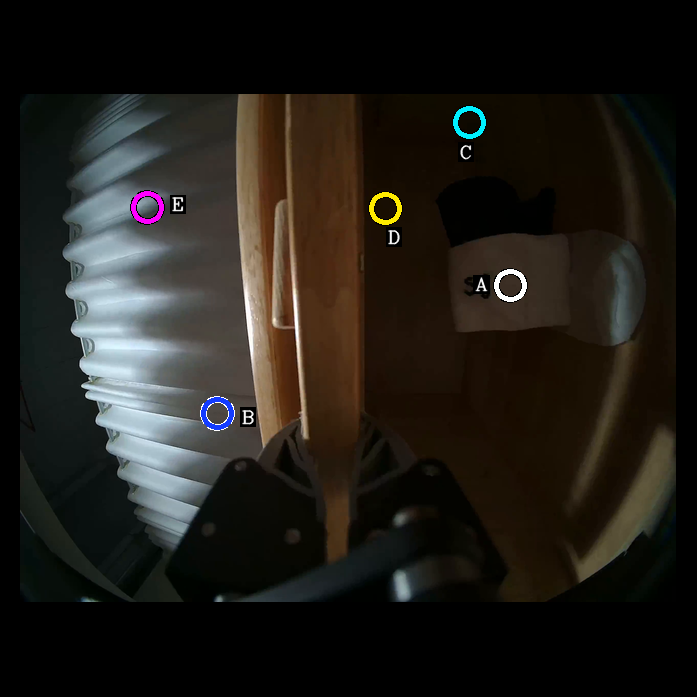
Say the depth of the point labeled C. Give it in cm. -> 23.7 cm
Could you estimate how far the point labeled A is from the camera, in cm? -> 16.7 cm
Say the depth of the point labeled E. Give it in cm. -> 96.8 cm
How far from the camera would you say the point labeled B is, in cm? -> 112.1 cm
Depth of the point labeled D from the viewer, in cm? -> 33.5 cm
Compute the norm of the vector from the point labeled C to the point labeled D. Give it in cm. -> 14.9 cm
